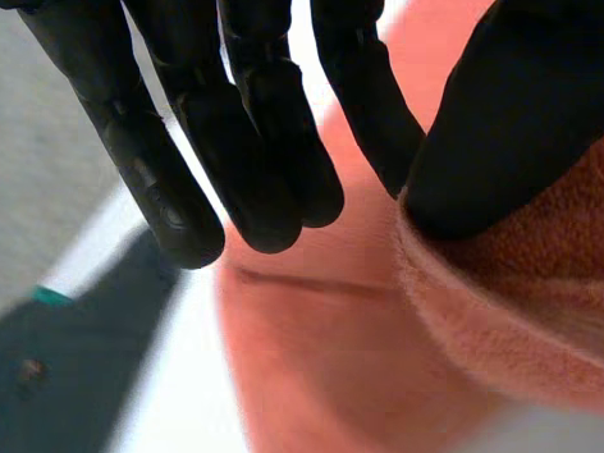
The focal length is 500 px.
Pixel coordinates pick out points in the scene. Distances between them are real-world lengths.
What's the straight distance from the spot at column 154, row 332 over to the spot at column 13, row 211?
Close to 0.367 metres.
which is nearer, the spot at column 74, row 300 or the spot at column 19, row 166
The spot at column 74, row 300 is closer to the camera.
Compare the depth of the spot at column 193, row 286 and the spot at column 87, row 422; which is closer to the camera?
The spot at column 87, row 422 is nearer the lens.
depth of the spot at column 154, row 332
Its depth is about 0.324 metres.
Along the viewing direction, how far away is the spot at column 120, row 297?
Maybe 0.323 metres.
